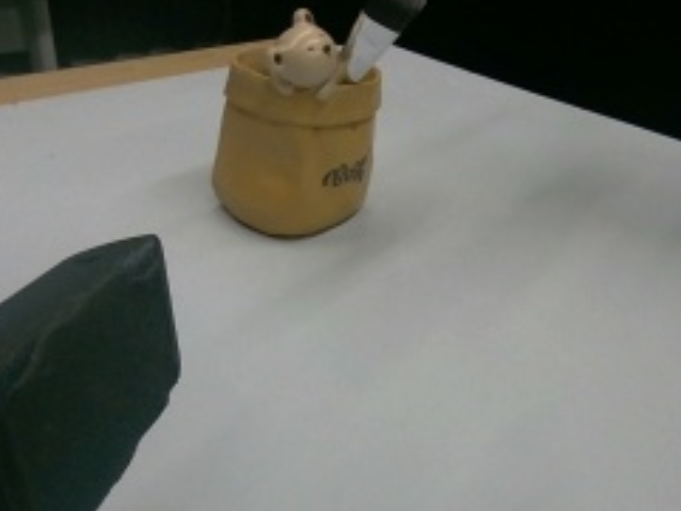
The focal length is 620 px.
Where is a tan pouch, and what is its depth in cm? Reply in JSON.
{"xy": [292, 167], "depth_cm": 29.5}
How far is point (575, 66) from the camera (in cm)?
77.3
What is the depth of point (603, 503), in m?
0.21
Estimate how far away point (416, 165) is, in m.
0.43
